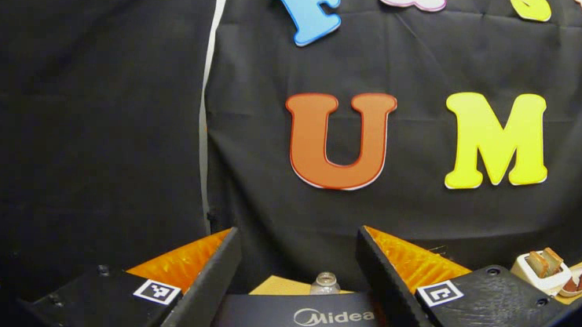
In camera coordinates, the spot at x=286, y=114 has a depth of 71.8 cm.
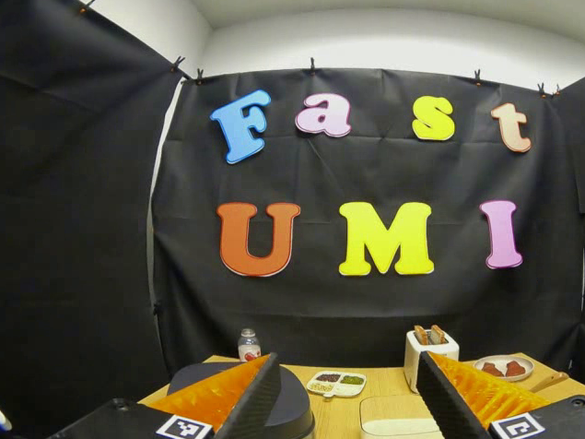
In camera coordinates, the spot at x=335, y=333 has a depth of 93.4 cm.
